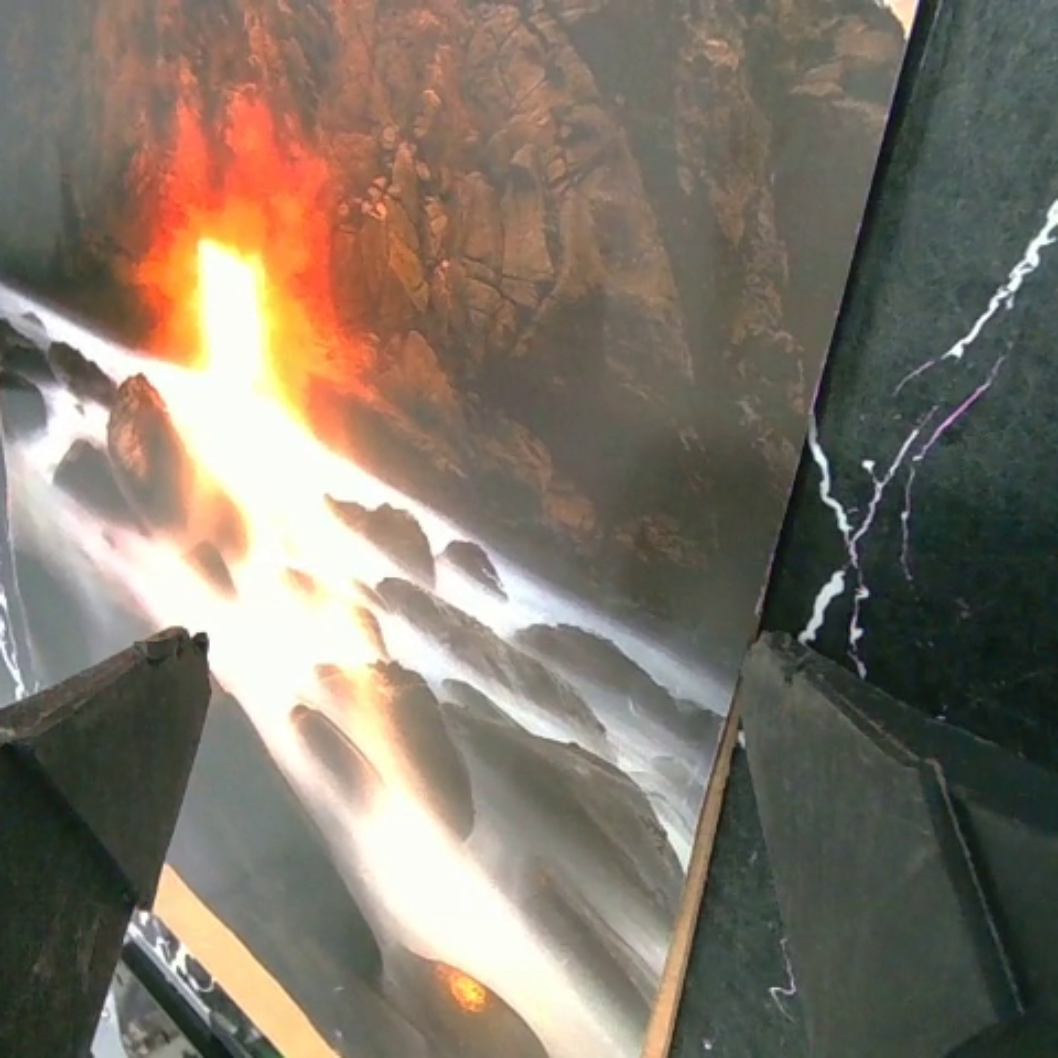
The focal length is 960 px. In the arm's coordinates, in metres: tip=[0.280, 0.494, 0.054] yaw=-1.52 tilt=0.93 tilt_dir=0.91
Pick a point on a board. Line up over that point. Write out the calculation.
Board: at (408, 252)
Where the gripper would land: (598, 597)
Gap right in the picture: about -0.046 m
Gap up in the picture: about 0.058 m
Picture right, in the arm's axes = (cos(yaw), sin(yaw)) = (cos(-1.52), sin(-1.52)) = (0.051, -0.999)
Picture up, in the arm's axes = (-sin(yaw), cos(yaw)) = (0.999, 0.051)
Move = gap right * picture right + gap up * picture up = -0.046 * (0.051, -0.999) + 0.058 * (0.999, 0.051) = (0.056, 0.049) m
Goal = tip + move = (0.280, 0.494) + (0.056, 0.049) = (0.336, 0.543) m
Length of the move = sqrt(0.056^2 + 0.049^2) = 0.074 m
Already lined up (within 0.02 m)? 0.074 >= 0.02, so no
